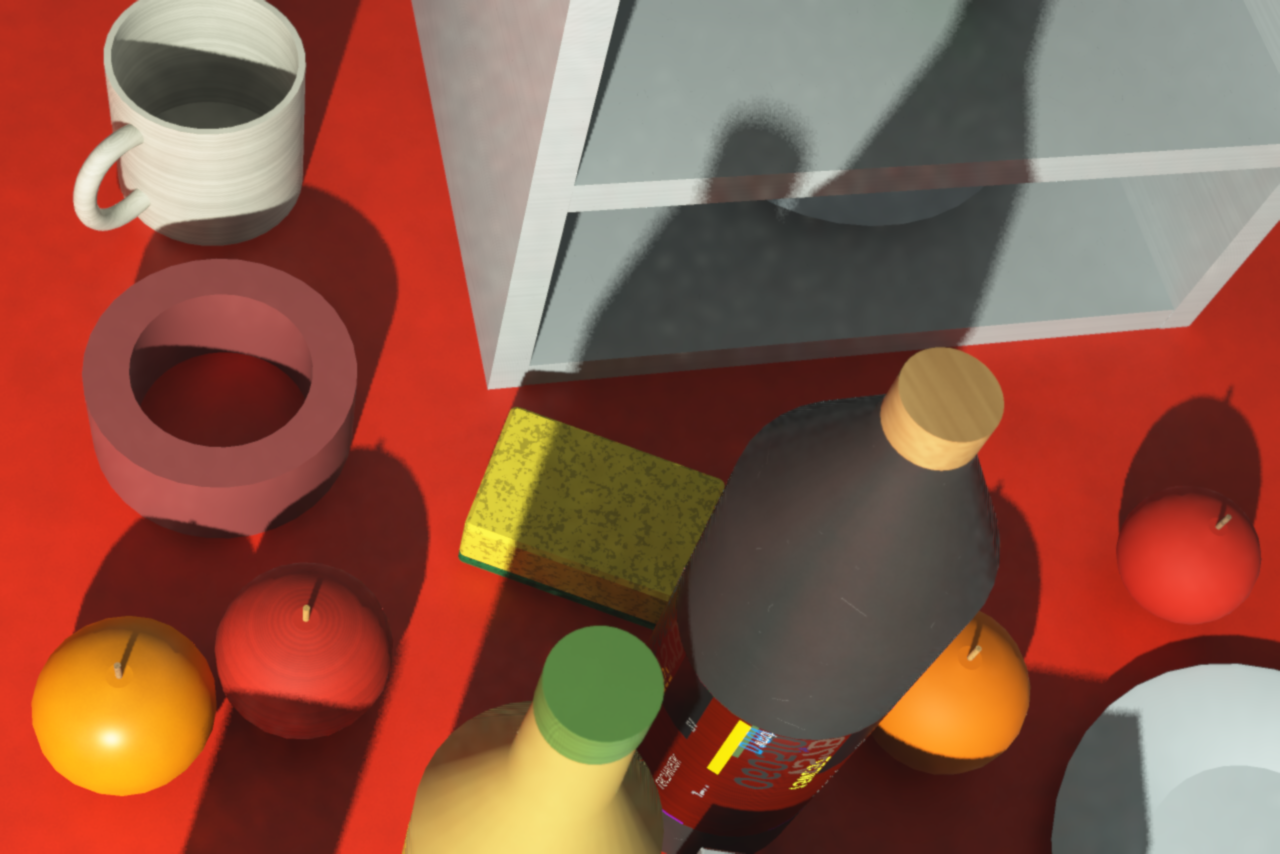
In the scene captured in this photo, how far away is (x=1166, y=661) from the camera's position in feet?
2.604

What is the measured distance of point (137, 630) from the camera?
25.57 inches

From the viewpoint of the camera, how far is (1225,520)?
757mm

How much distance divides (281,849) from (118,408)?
193 millimetres

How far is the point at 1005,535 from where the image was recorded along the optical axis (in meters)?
0.811

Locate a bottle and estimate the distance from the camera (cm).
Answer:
[820, 597], 50.0 cm

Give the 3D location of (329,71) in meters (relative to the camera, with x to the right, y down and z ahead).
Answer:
(-0.160, -0.183, 0.874)

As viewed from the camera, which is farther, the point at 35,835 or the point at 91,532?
the point at 91,532

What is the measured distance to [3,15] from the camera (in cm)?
85.3

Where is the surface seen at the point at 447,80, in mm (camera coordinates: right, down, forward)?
(-93, -168, 824)

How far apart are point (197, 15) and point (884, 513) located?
1.533ft

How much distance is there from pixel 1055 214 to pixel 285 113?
1.317 feet

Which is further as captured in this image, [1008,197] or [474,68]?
[1008,197]

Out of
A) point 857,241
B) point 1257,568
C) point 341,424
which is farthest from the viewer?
point 857,241

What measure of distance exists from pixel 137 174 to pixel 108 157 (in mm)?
40

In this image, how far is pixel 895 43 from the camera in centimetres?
74.2

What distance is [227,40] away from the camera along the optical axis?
0.807 metres

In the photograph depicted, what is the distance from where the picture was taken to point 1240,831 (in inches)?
29.67
